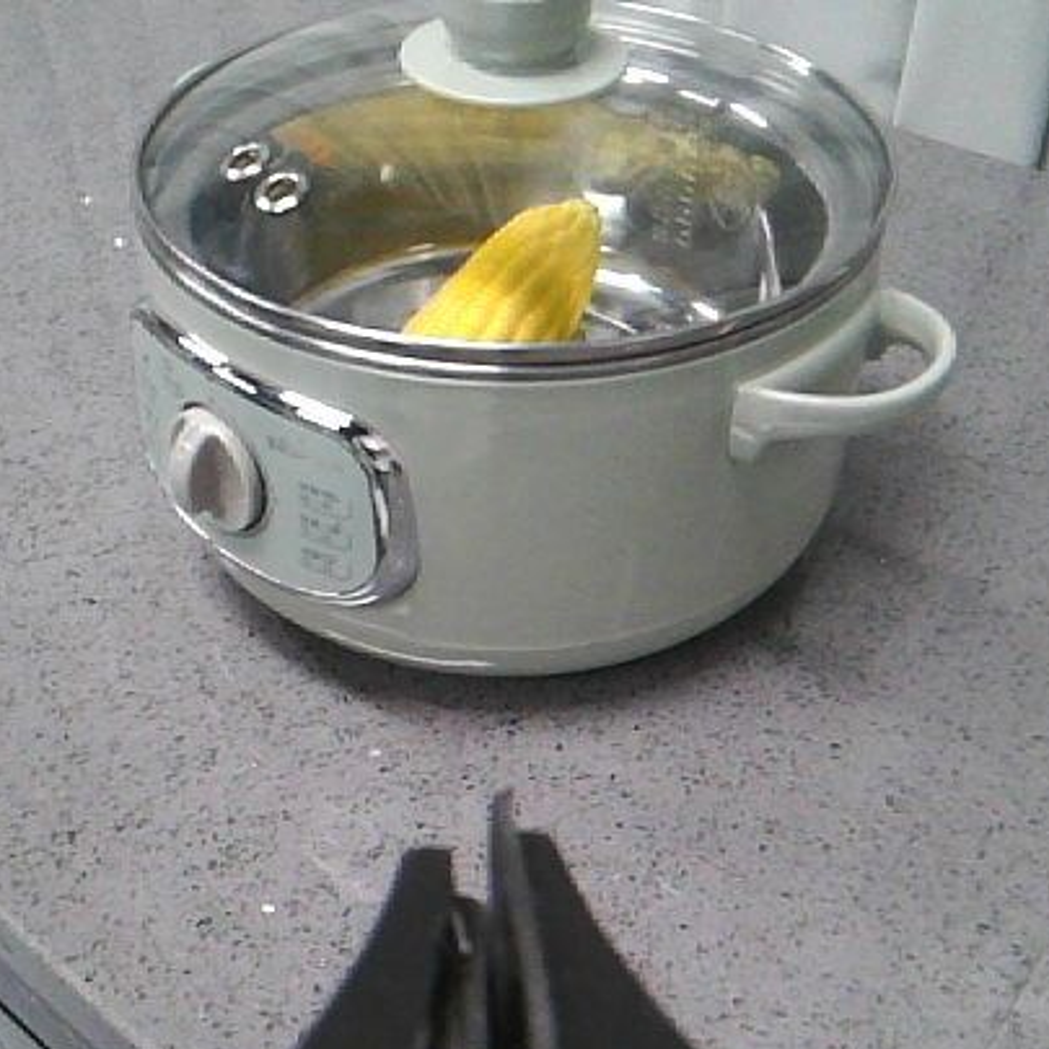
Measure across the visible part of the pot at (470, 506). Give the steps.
Physical span ≈ 23.9 cm
Edge pixels: (136, 343), (951, 333)
Span in the image = √((951 - 136)² + (343 - 333)²) = 815 px
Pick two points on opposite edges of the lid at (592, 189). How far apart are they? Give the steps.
Physical span ≈ 23.0 cm
Edge pixels: (135, 189), (887, 189)
Span in the image = 887 - 135 = 752 px
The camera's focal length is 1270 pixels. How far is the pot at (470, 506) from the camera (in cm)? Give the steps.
Depth = focal length × physical span / span in the image = 1270 × 23.9 / 815 = 37.2 cm
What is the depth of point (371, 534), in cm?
35.9
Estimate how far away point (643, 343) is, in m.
0.329
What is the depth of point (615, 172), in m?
0.482
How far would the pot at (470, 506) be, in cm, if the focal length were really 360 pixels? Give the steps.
Depth = focal length × physical span / span in the image = 360 × 23.9 / 815 = 10.6 cm
